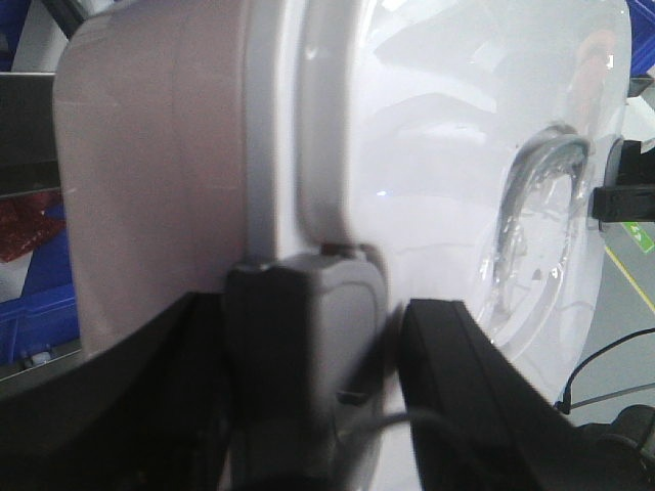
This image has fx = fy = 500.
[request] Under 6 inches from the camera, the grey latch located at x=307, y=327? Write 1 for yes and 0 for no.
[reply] 1
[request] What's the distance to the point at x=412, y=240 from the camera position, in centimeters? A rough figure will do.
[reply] Looks like 12 centimeters.
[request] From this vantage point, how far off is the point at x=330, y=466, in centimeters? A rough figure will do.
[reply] About 10 centimeters.
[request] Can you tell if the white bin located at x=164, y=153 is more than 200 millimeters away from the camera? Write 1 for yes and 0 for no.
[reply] 0
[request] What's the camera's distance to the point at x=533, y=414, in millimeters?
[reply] Looks like 71 millimeters.
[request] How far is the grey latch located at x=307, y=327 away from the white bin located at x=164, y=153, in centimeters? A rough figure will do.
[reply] About 5 centimeters apart.
